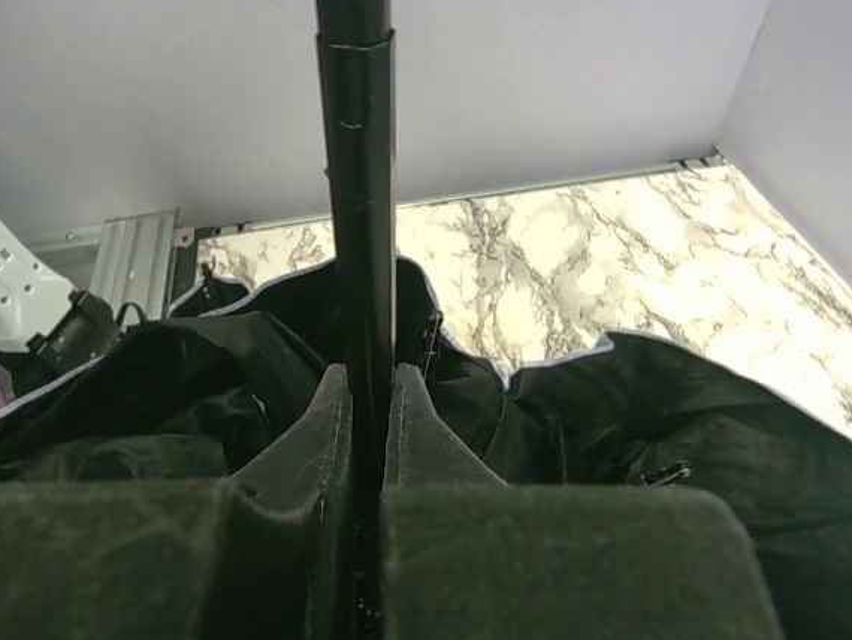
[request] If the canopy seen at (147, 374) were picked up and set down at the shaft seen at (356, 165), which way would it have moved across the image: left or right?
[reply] right
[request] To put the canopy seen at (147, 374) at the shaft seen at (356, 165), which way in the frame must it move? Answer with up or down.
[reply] up
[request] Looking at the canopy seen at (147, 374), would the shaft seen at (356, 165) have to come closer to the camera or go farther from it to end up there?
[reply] farther
